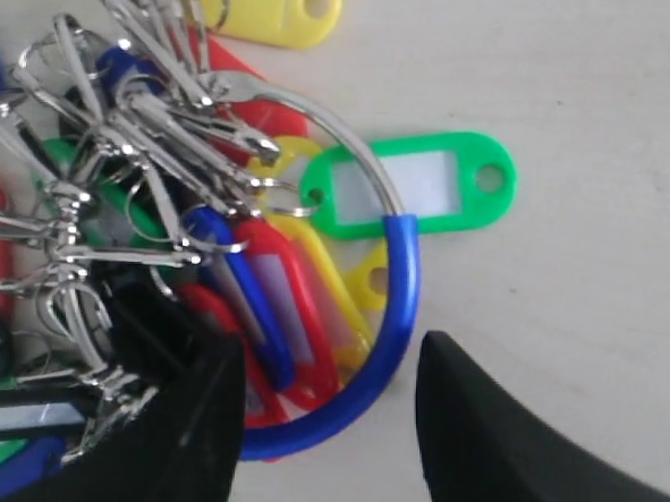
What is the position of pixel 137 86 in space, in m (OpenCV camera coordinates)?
(-0.046, -0.038, 0.128)

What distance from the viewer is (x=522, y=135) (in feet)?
0.400

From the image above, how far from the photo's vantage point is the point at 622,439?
0.124 metres

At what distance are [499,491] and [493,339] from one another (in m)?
0.059

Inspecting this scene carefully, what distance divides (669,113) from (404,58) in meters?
0.056

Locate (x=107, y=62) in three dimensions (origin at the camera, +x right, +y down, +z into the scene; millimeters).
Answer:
(-56, -46, 135)

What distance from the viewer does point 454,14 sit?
0.403 feet

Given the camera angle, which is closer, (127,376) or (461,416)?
(461,416)

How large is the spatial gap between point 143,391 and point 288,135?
0.225 ft

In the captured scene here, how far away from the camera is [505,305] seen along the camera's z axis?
0.416 feet

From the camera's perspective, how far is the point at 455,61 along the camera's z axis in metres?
0.124

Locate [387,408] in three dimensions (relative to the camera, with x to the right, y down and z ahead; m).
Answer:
(0.012, 0.038, 0.136)

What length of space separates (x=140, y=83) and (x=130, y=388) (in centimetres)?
7.1

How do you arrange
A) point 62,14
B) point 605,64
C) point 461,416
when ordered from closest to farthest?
point 461,416 < point 605,64 < point 62,14

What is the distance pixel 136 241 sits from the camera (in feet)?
0.447

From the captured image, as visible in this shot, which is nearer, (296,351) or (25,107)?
(296,351)

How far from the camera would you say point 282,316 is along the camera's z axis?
12.8 cm

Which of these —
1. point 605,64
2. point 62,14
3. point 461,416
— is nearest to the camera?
point 461,416

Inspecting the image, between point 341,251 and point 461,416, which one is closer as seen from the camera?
point 461,416

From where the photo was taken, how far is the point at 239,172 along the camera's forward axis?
123mm

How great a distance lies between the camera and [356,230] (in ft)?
0.419

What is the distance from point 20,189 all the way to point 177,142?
60 millimetres

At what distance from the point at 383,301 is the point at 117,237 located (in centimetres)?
6.6
